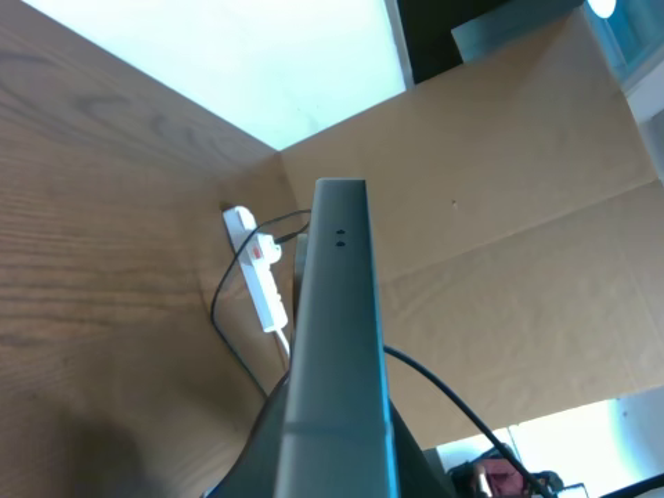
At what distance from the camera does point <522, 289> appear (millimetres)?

1014mm

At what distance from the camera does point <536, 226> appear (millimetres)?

1009mm

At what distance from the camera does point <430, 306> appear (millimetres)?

1066mm

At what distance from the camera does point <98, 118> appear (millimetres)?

519mm

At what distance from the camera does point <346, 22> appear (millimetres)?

734mm

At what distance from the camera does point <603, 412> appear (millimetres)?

3375mm

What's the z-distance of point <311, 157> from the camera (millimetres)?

1163mm

